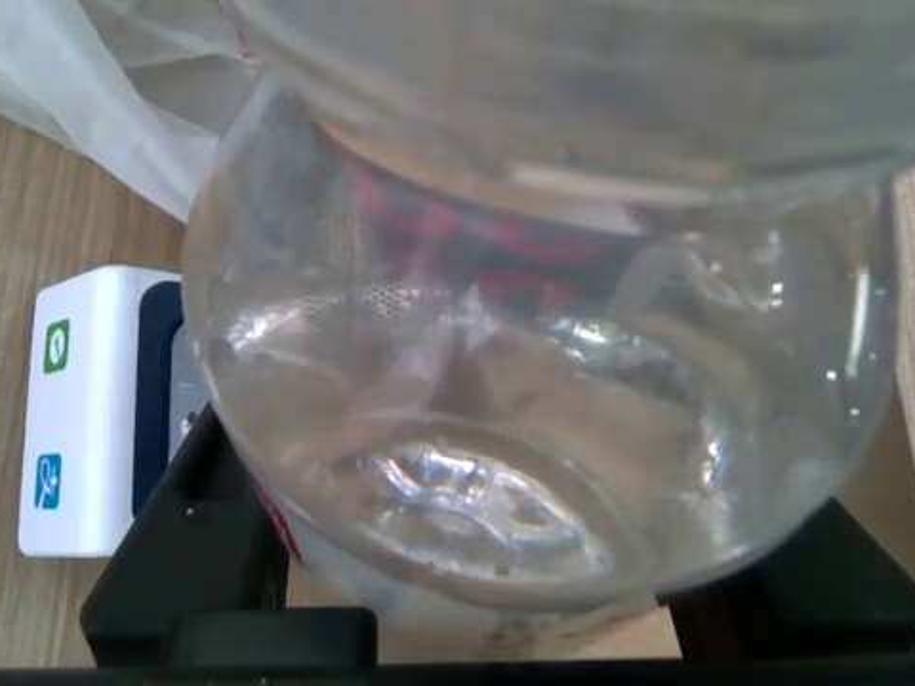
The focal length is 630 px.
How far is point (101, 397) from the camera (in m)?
0.198
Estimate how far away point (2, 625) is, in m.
0.209
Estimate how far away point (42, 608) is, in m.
0.218
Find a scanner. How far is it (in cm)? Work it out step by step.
Location: (109, 410)
Edges: (105, 556), (125, 265)
Apparent size = √((125 - 105)² + (556 - 265)²) = 292 px
True size ≈ 9.2 cm
Distance from the camera = focal length · true size / apparent size = 630 · 9.2 / 292 = 19.8 cm
